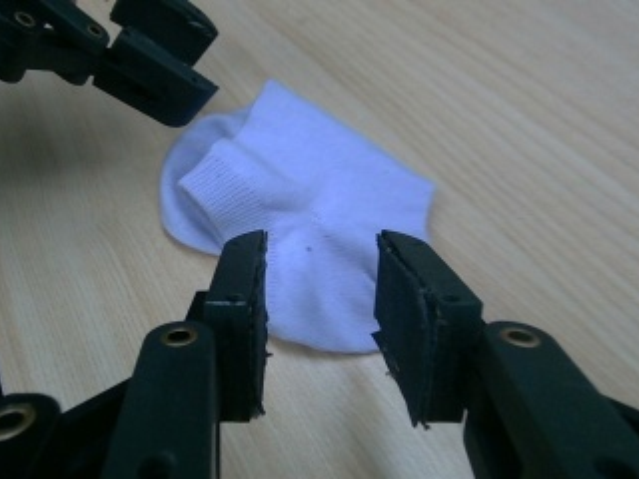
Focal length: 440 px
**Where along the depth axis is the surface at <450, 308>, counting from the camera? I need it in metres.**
0.072 metres

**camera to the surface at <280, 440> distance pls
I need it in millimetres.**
132 millimetres

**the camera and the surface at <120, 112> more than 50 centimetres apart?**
no

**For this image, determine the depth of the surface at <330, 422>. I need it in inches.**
5.3 inches

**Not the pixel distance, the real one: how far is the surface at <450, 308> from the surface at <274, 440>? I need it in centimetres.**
8.6 centimetres

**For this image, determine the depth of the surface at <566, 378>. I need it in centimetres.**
6.2 centimetres

